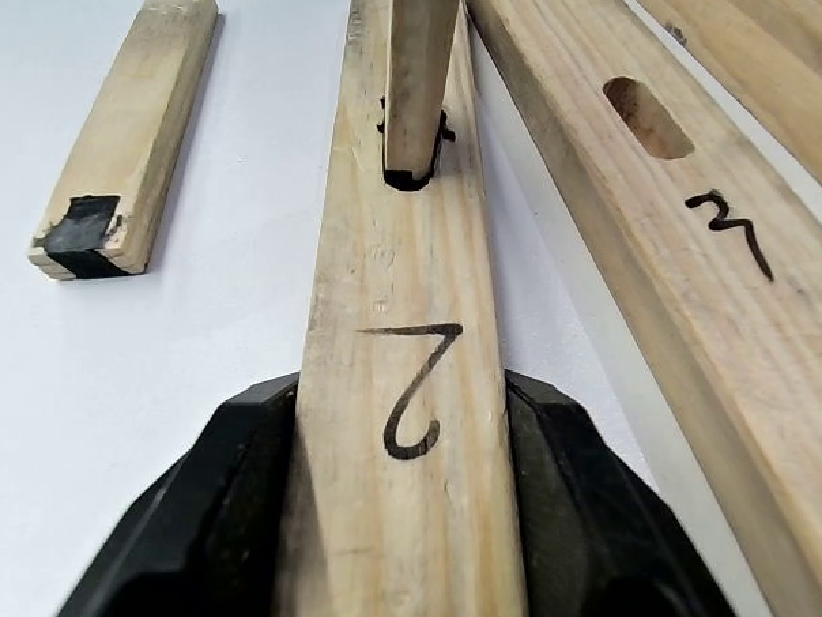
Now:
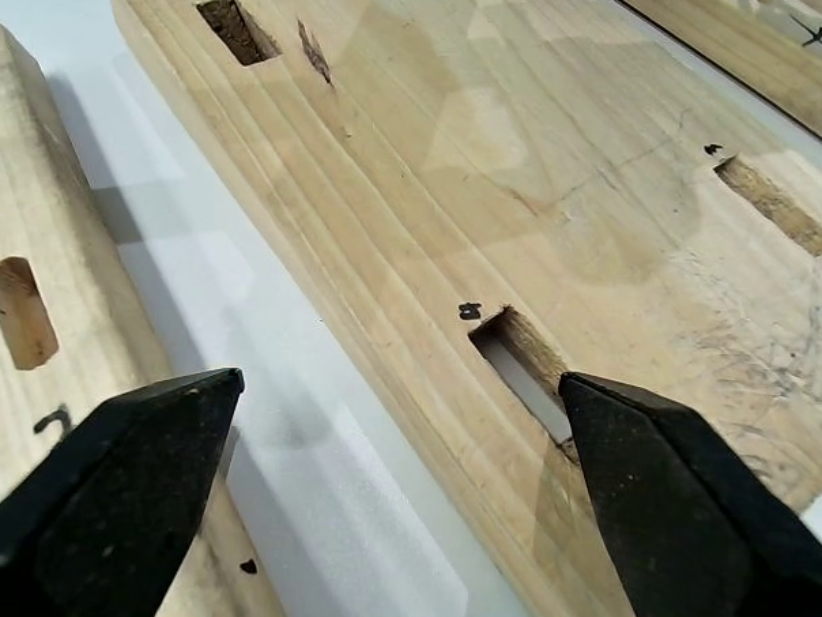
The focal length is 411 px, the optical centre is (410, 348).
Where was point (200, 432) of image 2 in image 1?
on the gripper
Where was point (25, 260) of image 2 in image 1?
[637, 83]
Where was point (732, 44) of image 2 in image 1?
out of view
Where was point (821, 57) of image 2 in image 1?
out of view
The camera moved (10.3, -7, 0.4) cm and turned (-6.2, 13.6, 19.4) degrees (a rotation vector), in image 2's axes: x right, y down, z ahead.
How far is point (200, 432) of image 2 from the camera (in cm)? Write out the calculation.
In image 1: it moves with the camera, so can't triangulate
Depth by eye ~ 8.0 cm
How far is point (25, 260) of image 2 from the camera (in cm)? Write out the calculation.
In image 1: (637, 83)
Lens distortion: small
With the camera's turn undone = (637, 83) rotated by (6.2, -13.6, -19.4) degrees = (432, -8)
Disparity in x = 432 - 25 = 407 px
Pixels from centre = 432 - 410 = 22 px
Depth = (focal length * move right - pixels from centre * move ahead) / disparity = (411 * 10.3 - 22 * 0.4) / 407 = (4233.3 - 8.8) / 407 = 4224.5 / 407 = 10.4 cm
